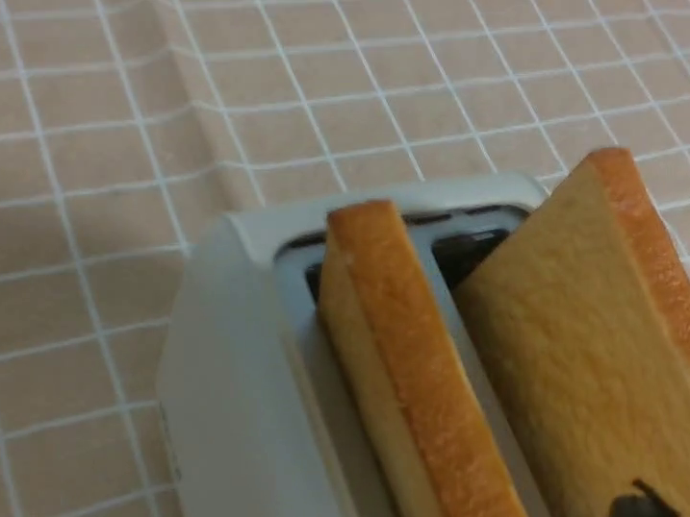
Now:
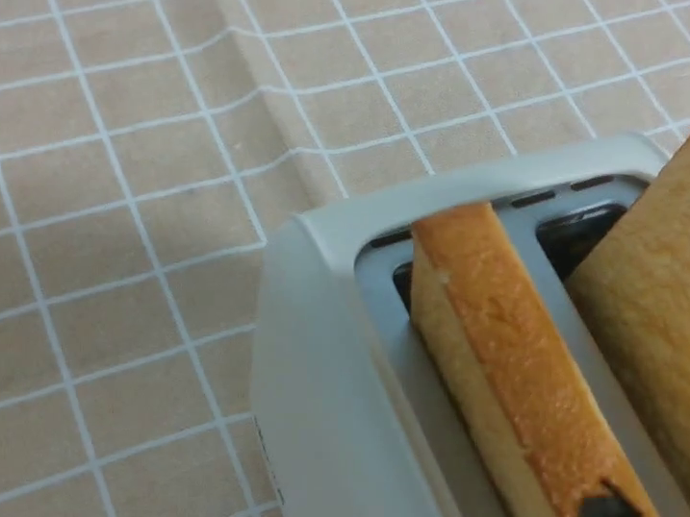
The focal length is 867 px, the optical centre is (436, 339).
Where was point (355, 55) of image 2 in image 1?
[286, 82]
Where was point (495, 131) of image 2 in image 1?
[407, 161]
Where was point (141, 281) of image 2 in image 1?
[61, 271]
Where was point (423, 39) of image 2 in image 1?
[350, 75]
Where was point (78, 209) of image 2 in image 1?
[4, 199]
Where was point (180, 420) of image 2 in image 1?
[87, 403]
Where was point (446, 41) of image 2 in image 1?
[370, 78]
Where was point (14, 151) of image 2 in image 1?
out of view
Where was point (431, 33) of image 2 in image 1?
[354, 68]
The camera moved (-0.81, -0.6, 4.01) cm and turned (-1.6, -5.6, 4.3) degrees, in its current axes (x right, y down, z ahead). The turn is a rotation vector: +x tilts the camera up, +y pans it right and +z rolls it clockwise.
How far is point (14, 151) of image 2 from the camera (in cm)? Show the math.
In image 1: out of view, so can't triangulate
Depth ≈ 38.3 cm
